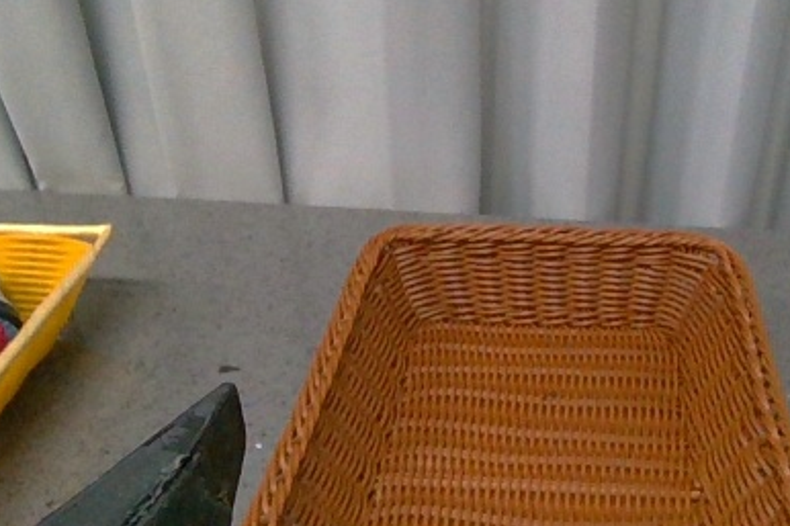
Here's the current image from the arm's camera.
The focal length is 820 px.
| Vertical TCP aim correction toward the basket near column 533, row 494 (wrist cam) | Down |
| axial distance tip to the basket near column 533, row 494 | 9 inches |
